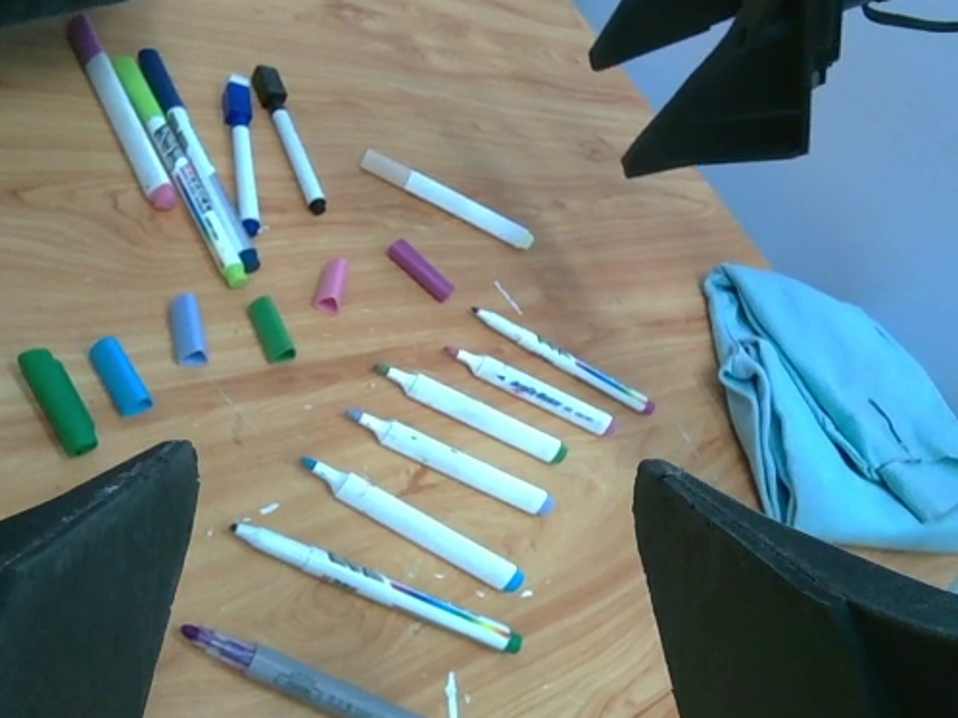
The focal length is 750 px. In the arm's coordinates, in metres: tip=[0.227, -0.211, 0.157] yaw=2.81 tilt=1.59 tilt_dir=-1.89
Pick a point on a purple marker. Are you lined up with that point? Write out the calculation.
Purple marker: at (87, 45)
Where the gripper would land, going straight down: (193, 682)
Offset right in the image ≈ -0.126 m
Offset up in the image ≈ 0.282 m
Image right, in the arm's axes = (cos(yaw), sin(yaw)) = (cos(2.81), sin(2.81)) = (-0.946, 0.326)
Image up, in the arm's axes = (-sin(yaw), cos(yaw)) = (-0.326, -0.946)
Move = offset right × image right + offset up × image up = -0.126 × (-0.946, 0.326) + 0.282 × (-0.326, -0.946) = (0.027, -0.308) m
Goal = tip + move = (0.227, -0.211) + (0.027, -0.308) = (0.254, -0.519) m
Length of the move = √(0.027² + (-0.308)²) = 0.309 m
Lined up (within 0.02 m)? 0.309 ≥ 0.02, so no
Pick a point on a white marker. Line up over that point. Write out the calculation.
White marker: at (359, 494)
Where the gripper would land, going straight down: (193, 682)
Offset right in the image ≈ 0.049 m
Offset up in the image ≈ 0.084 m
Image right, in the arm's axes = (cos(yaw), sin(yaw)) = (cos(2.81), sin(2.81)) = (-0.946, 0.326)
Image up, in the arm's axes = (-sin(yaw), cos(yaw)) = (-0.326, -0.946)
Move = offset right × image right + offset up × image up = 0.049 × (-0.946, 0.326) + 0.084 × (-0.326, -0.946) = (-0.074, -0.063) m
Goal = tip + move = (0.227, -0.211) + (-0.074, -0.063) = (0.153, -0.274) m
Length of the move = √((-0.074)² + (-0.063)²) = 0.097 m
Lined up before moving (within 0.02 m)? 0.097 ≥ 0.02, so no
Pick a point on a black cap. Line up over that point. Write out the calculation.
Black cap: at (265, 81)
Where the gripper would land, going straight down: (193, 682)
Offset right in the image ≈ -0.038 m, ignoring height (the point only appears right of the landing spot because of the viewpoint)
Offset up in the image ≈ 0.322 m
Image right, in the arm's axes = (cos(yaw), sin(yaw)) = (cos(2.81), sin(2.81)) = (-0.946, 0.326)
Image up, in the arm's axes = (-sin(yaw), cos(yaw)) = (-0.326, -0.946)
Move = offset right × image right + offset up × image up = -0.038 × (-0.946, 0.326) + 0.322 × (-0.326, -0.946) = (-0.069, -0.317) m
Goal = tip + move = (0.227, -0.211) + (-0.069, -0.317) = (0.158, -0.528) m
Length of the move = √((-0.069)² + (-0.317)²) = 0.324 m
Lined up before moving (within 0.02 m)? 0.324 ≥ 0.02, so no
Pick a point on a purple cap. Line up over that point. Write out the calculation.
Purple cap: at (402, 254)
Where the gripper would land, going straight down: (193, 682)
Offset right in the image ≈ 0.060 m
Offset up in the image ≈ 0.238 m
Image right, in the arm's axes = (cos(yaw), sin(yaw)) = (cos(2.81), sin(2.81)) = (-0.946, 0.326)
Image up, in the arm's axes = (-sin(yaw), cos(yaw)) = (-0.326, -0.946)
Move = offset right × image right + offset up × image up = 0.060 × (-0.946, 0.326) + 0.238 × (-0.326, -0.946) = (-0.134, -0.206) m
Goal = tip + move = (0.227, -0.211) + (-0.134, -0.206) = (0.093, -0.417) m
Length of the move = √((-0.134)² + (-0.206)²) = 0.246 m
Lined up before moving (within 0.02 m)? 0.246 ≥ 0.02, so no
